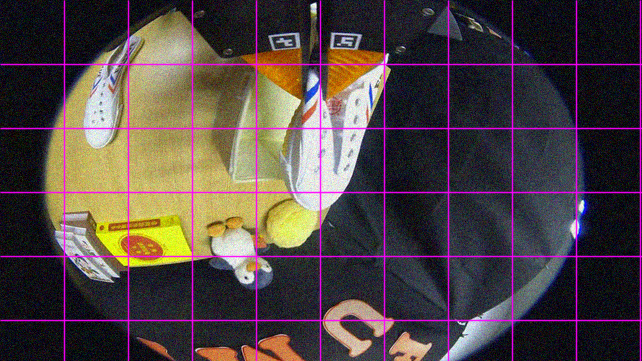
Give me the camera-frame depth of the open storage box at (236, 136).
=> approximately 7.4 in
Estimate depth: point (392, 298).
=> approximately 30.6 in
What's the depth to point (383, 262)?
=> approximately 38.5 in
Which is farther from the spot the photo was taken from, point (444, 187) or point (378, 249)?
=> point (378, 249)
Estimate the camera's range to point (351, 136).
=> approximately 6.6 in
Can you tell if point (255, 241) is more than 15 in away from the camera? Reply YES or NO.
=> YES
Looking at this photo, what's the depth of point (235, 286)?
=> approximately 21.9 in
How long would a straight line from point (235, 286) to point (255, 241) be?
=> approximately 11.8 in
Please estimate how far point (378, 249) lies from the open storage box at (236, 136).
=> approximately 42.1 in
